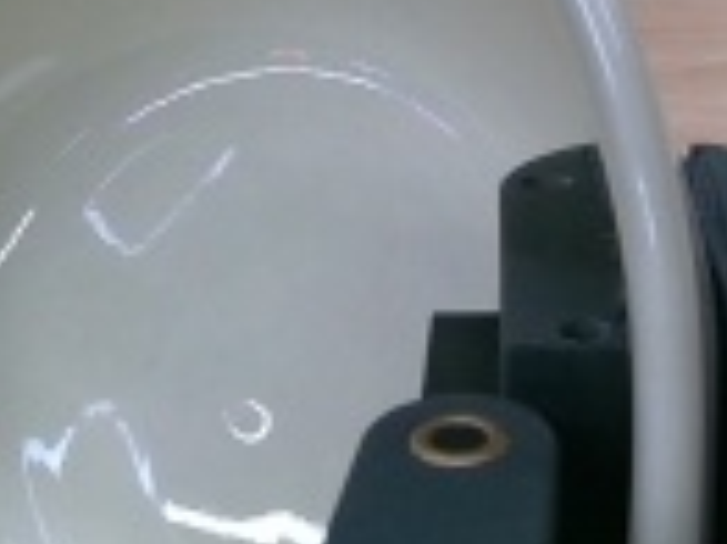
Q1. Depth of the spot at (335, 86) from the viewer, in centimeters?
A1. 16.9

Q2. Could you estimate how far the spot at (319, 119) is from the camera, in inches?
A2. 6.7

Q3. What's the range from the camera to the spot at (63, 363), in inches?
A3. 7.3

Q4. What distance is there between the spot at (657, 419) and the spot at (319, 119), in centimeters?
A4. 10.4

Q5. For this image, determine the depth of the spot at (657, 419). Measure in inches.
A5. 2.9

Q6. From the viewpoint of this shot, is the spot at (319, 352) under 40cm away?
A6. Yep

